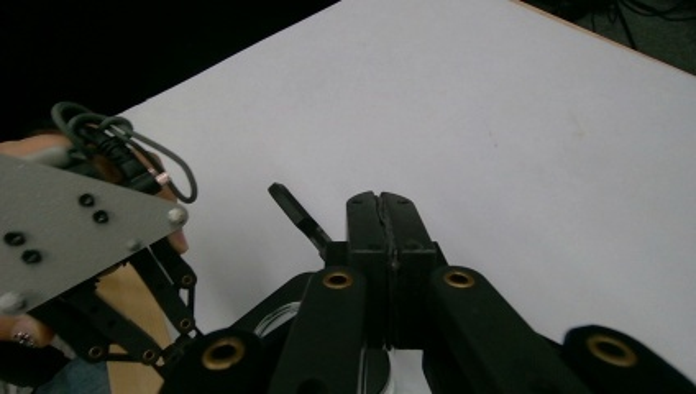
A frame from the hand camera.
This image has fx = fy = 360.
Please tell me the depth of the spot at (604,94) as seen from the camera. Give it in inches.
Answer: about 13.2 inches
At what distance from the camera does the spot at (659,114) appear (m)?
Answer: about 0.314 meters
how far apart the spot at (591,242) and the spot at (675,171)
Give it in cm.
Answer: about 9.9 centimeters
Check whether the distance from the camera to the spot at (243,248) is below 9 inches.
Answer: no
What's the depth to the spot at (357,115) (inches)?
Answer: about 14.7 inches
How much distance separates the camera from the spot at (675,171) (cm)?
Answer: about 28.2 centimeters
